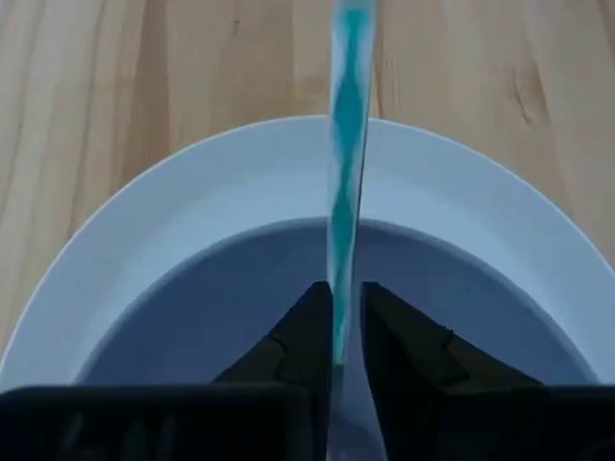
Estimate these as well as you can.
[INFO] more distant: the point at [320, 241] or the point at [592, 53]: The point at [592, 53].
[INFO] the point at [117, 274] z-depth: 184 mm.
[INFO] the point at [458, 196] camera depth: 196 mm.
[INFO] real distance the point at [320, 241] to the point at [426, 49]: 132 mm.
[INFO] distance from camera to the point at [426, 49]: 237 mm.
